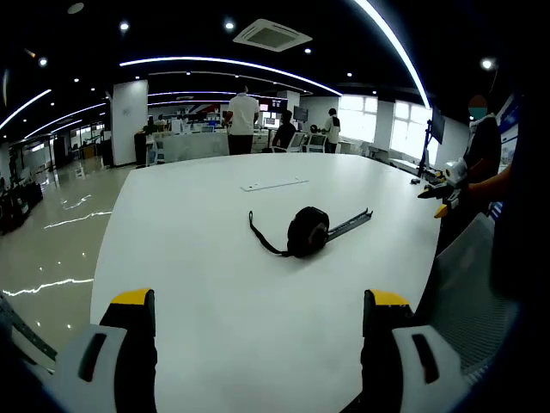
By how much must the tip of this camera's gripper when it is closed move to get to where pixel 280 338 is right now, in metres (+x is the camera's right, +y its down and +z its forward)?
(0.015, 0.110, 0.074)

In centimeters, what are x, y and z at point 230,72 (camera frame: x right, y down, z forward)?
(-102.3, -392.3, 404.6)

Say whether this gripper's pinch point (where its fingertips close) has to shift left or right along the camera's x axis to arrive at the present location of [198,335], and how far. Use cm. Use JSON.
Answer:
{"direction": "left", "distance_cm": 9.1}

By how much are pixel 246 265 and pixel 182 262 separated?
11.9 centimetres

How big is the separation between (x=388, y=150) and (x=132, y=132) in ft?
25.059

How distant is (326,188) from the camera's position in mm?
720

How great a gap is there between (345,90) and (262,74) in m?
3.079

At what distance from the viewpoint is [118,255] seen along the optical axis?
0.273 m

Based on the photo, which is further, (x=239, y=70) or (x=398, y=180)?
(x=239, y=70)

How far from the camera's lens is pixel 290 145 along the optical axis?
3030mm

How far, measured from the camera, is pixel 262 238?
0.377 m

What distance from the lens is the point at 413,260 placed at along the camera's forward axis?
323 millimetres

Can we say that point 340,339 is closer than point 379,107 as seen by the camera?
Yes

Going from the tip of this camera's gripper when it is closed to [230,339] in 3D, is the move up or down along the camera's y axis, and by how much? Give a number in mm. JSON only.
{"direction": "down", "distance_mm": 108}

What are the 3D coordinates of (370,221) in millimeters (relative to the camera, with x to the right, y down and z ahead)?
(325, 40, 491)

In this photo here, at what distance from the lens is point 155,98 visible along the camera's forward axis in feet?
14.750

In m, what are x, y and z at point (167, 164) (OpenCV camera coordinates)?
(-0.599, -0.265, 0.950)

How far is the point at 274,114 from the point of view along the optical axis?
344.7 centimetres

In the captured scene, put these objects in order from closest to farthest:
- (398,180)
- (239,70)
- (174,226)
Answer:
(174,226)
(398,180)
(239,70)

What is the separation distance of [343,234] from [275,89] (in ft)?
24.134

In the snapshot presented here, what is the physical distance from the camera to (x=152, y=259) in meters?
0.290

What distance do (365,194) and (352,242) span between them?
43.3cm

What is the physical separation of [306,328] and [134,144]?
557.9 centimetres

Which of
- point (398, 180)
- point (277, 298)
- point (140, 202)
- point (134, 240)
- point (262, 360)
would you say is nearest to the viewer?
point (262, 360)

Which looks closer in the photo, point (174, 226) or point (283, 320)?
point (283, 320)

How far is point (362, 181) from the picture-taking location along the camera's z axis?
0.895 meters

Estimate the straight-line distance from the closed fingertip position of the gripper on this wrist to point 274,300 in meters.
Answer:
0.154
